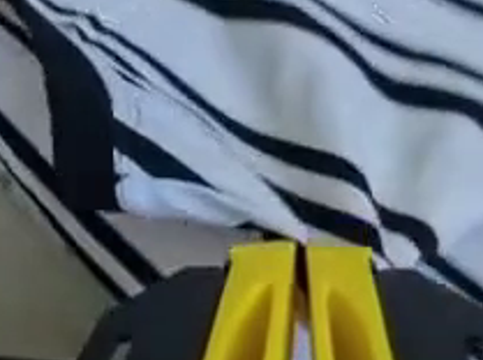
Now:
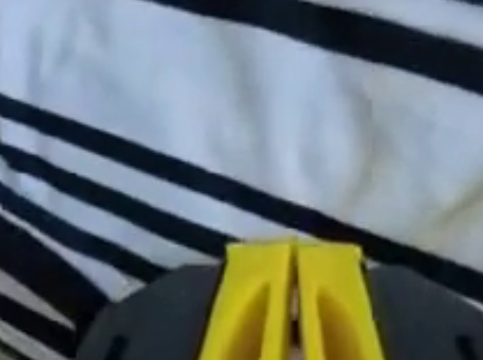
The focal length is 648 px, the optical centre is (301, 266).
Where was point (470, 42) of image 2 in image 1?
[377, 87]
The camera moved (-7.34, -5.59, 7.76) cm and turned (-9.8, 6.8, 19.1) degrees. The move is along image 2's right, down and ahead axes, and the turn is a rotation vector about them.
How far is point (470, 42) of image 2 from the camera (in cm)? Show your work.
Match in image 1: (377, 87)
Lens distortion: too large to triangulate
Estimated depth ≈ 15.8 cm
